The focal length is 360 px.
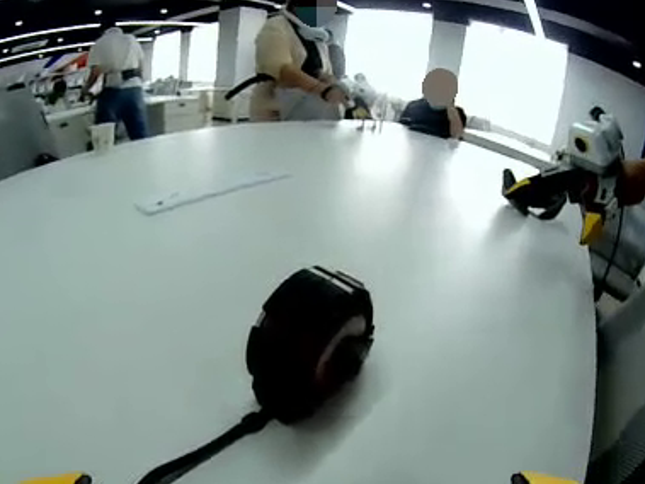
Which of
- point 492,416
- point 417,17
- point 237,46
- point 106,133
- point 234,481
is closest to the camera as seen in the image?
point 234,481

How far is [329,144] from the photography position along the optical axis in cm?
112.2

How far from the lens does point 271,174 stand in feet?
2.349

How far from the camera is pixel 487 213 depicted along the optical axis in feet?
2.317

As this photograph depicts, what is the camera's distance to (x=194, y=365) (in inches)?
9.63

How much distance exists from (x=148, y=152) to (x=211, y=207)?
0.479 metres

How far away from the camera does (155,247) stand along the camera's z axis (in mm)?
400

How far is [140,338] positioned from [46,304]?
12.9 centimetres

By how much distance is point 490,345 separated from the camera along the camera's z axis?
12.25 inches

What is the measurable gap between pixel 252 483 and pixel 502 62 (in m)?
5.571

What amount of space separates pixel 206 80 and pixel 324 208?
21.852 feet

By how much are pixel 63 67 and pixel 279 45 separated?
19.098ft

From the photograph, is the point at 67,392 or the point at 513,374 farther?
the point at 513,374

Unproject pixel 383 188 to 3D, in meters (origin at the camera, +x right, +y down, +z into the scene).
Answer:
(0.124, -0.112, 0.727)

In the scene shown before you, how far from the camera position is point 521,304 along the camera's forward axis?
39.2 cm

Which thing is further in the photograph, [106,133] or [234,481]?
[106,133]

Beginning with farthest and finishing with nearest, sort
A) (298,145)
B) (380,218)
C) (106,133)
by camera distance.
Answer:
(298,145) → (106,133) → (380,218)

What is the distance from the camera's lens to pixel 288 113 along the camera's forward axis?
1.625m

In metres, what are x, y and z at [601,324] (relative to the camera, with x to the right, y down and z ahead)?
(0.373, 0.087, 0.364)

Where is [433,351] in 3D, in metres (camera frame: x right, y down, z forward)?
(0.098, 0.093, 0.294)

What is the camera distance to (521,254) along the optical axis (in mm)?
537

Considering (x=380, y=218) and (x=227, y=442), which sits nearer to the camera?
(x=227, y=442)

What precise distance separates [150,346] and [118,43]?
9.149 feet
